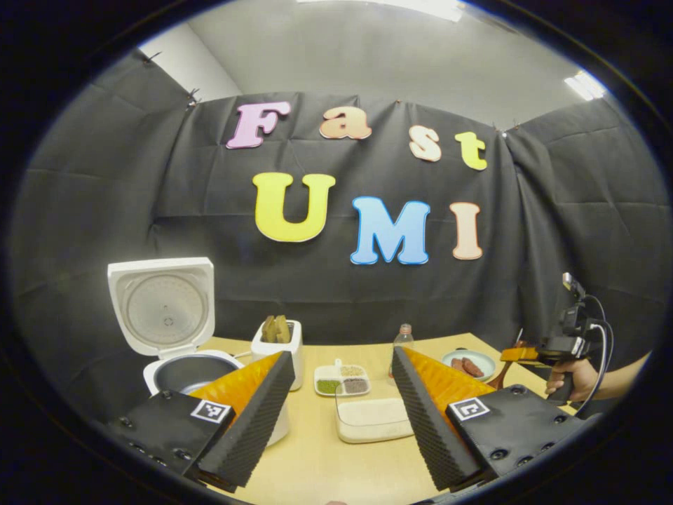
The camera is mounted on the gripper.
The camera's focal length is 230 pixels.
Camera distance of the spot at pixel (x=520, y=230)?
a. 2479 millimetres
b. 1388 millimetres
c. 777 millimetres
c.
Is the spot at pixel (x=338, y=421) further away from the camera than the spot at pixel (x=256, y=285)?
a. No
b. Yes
a.
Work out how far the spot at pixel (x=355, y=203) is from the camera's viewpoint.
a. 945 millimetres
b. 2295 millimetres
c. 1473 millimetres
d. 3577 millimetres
a.
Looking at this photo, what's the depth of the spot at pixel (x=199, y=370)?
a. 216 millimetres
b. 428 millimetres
b.
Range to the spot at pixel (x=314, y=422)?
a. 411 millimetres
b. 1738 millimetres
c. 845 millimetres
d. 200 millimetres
a.
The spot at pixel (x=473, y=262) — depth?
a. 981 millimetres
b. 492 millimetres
a.
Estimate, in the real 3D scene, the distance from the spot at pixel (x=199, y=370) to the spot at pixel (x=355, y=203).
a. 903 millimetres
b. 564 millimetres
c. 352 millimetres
a.
